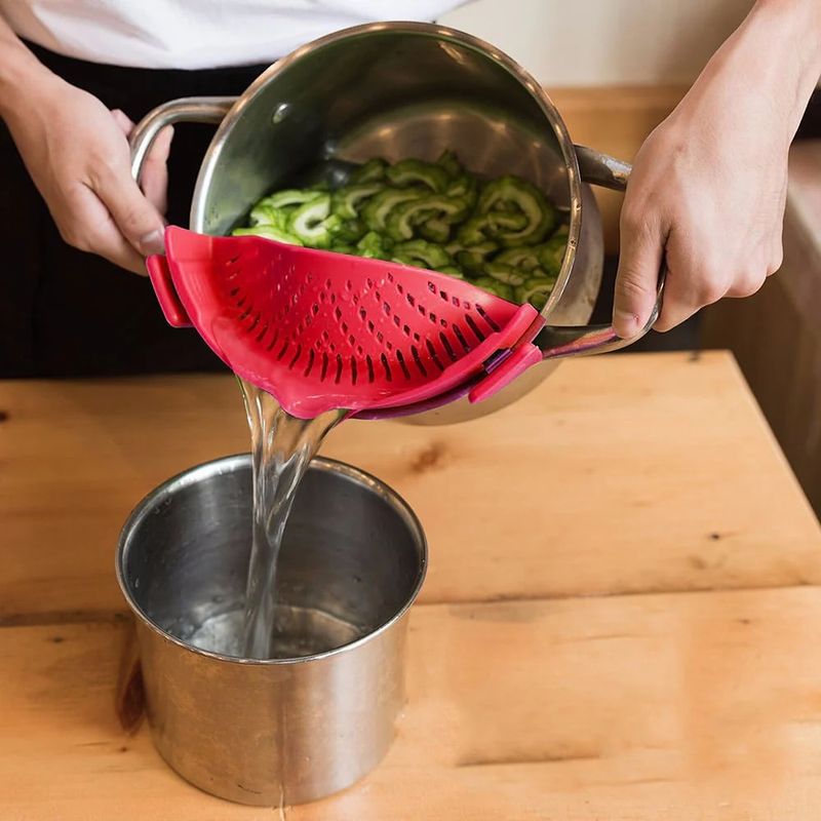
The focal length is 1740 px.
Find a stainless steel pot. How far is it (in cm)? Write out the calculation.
Position in the image: (395, 125)
Edge pixels: (173, 101), (654, 318)
Apparent span = √((654 - 173)² + (318 - 101)²) = 528 px
True span ≈ 30.2 cm
Distance = focal length × true span / apparent span = 1740 × 30.2 / 528 = 99.5 cm
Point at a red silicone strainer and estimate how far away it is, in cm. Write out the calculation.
Position in the image: (339, 322)
Edge pixels: (154, 285), (539, 359)
Apparent span = √((539 - 154)² + (359 - 285)²) = 392 px
True span ≈ 19.5 cm
Distance = focal length × true span / apparent span = 1740 × 19.5 / 392 = 86.6 cm
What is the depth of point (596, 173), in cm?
93.1
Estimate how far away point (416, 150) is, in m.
1.058
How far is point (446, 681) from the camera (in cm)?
93.8
